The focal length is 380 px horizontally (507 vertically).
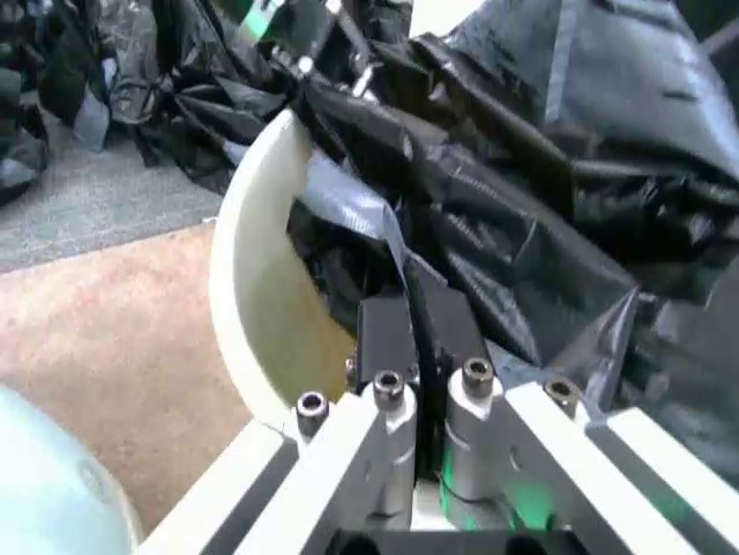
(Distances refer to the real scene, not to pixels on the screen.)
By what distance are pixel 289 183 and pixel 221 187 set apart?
0.609 m

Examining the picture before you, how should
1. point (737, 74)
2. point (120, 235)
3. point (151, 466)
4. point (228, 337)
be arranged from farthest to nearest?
point (120, 235)
point (151, 466)
point (737, 74)
point (228, 337)

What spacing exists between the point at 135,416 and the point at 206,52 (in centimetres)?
56.7

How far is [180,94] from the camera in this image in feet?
2.615

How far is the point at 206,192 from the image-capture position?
0.802 metres

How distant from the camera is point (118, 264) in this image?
0.657m

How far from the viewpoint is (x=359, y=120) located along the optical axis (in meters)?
0.200

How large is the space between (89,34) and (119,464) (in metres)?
0.652

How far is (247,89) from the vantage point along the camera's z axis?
2.647 feet

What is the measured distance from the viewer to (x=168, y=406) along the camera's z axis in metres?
0.514

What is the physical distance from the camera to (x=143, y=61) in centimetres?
76.4

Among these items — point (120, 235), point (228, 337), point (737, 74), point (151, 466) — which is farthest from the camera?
point (120, 235)

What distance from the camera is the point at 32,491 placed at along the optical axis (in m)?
0.238

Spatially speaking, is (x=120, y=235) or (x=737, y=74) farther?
(x=120, y=235)

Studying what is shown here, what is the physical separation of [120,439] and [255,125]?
522mm

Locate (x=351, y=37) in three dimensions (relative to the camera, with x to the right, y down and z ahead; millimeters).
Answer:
(-8, -115, 237)

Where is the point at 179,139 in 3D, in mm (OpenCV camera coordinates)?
(-400, -226, 807)

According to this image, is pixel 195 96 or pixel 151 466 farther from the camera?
pixel 195 96

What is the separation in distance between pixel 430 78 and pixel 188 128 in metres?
0.716

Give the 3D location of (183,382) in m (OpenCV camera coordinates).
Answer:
(-0.262, 0.111, 0.539)

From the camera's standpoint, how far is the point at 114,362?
1.792 feet

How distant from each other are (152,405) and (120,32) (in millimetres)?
590

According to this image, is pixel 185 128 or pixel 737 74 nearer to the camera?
pixel 737 74
